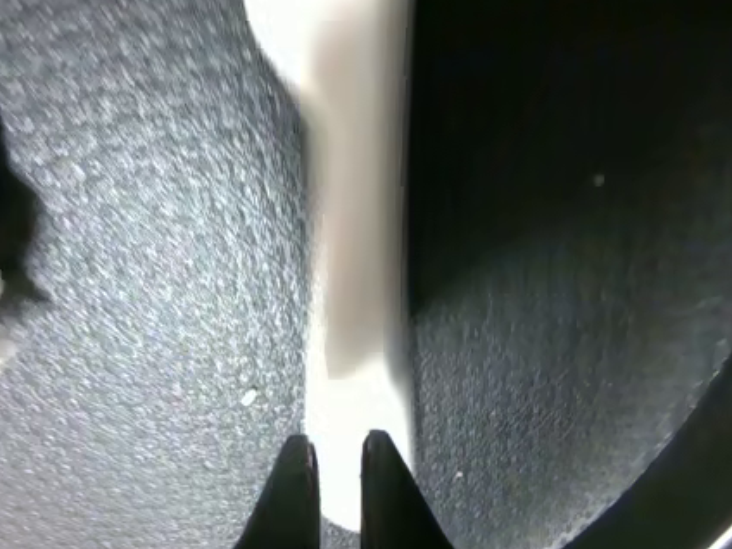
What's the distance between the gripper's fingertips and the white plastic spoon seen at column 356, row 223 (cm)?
4.4
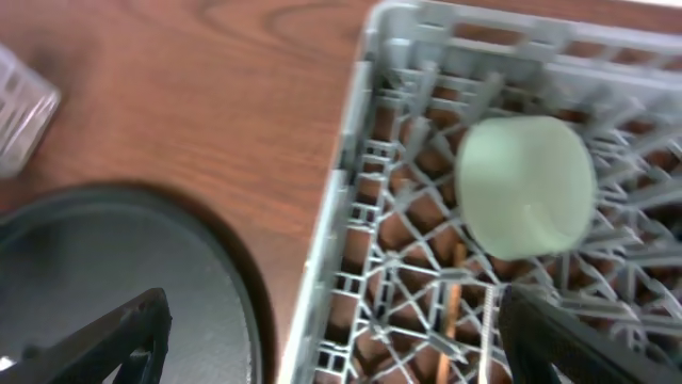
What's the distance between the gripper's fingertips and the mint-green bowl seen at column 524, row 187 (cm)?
18.7
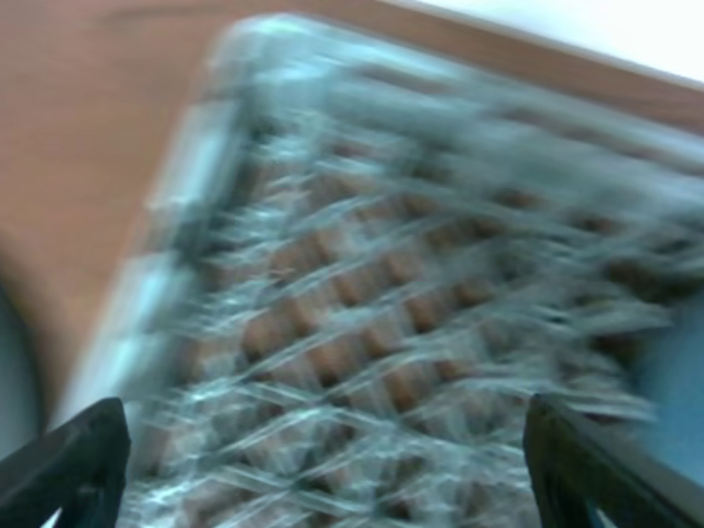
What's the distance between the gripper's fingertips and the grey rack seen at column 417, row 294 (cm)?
25.9
